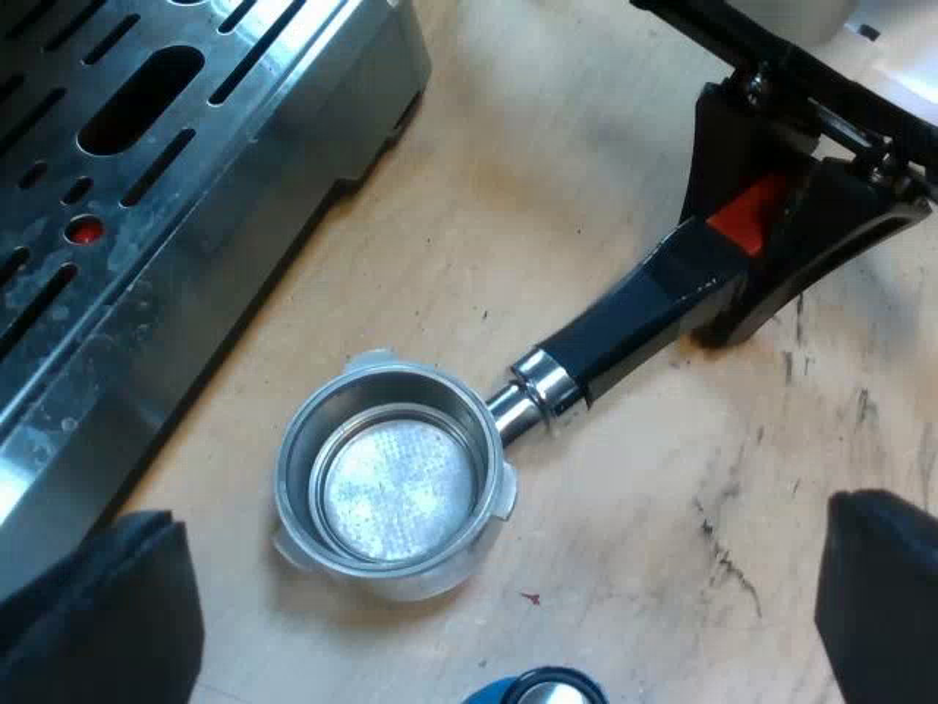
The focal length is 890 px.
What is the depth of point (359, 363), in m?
0.26
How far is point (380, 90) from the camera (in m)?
0.33
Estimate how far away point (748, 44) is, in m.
0.25
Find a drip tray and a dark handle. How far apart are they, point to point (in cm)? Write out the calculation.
Drip tray: pixel (181, 135), depth ~ 28.0 cm
Dark handle: pixel (689, 279), depth ~ 27.1 cm
Gap in the image plane ~ 16.4 cm
Depth gap = 28.0 - 27.1 = 0.9 cm
Straight-line distance = sqrt(gap in the image plane**2 + depth gap**2) = sqrt(16.4**2 + 0.9**2) = 16.4 cm
